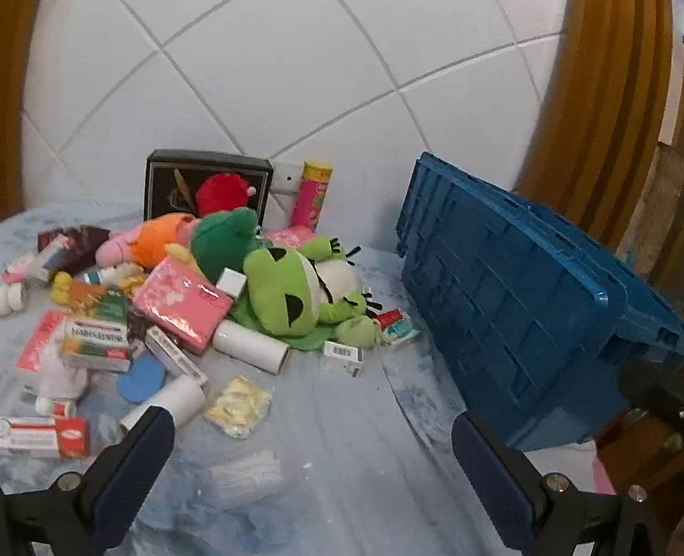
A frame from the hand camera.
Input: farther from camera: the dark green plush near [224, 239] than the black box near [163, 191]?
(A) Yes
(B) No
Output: B
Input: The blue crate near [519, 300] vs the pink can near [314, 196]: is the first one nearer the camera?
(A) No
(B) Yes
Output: B
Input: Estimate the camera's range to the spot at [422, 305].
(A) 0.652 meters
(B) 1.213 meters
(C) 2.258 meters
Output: A
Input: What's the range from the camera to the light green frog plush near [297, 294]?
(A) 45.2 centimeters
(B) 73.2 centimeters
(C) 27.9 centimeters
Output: A
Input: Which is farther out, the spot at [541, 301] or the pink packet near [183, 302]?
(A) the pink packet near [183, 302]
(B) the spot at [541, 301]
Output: A
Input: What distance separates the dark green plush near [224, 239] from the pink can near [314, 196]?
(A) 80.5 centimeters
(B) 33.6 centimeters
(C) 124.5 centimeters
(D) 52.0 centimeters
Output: B
